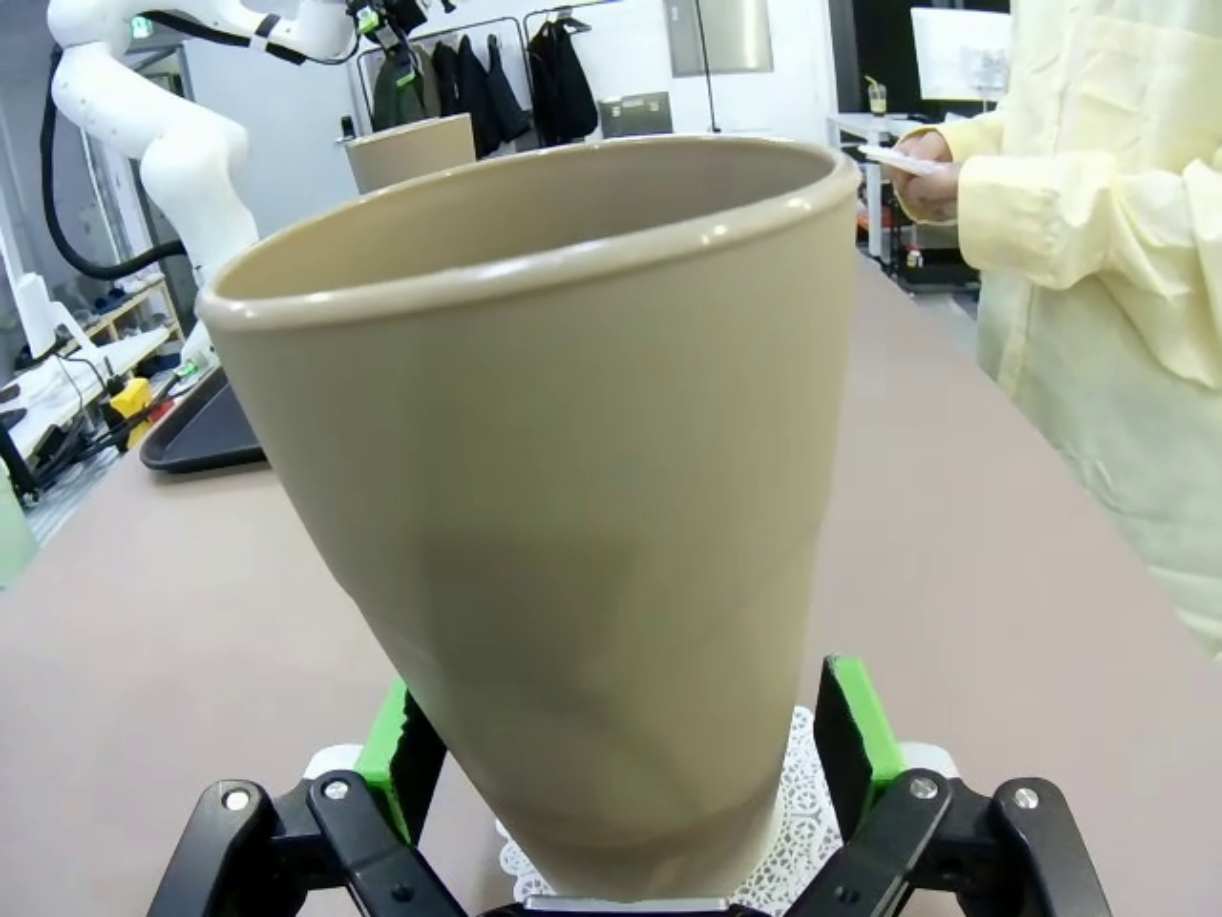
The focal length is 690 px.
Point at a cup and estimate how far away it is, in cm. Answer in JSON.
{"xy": [575, 497], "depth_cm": 6.1}
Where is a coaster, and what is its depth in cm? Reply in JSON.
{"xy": [791, 843], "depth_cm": 16.0}
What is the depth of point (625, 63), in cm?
346.8
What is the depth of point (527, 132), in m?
3.569
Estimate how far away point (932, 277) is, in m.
2.709
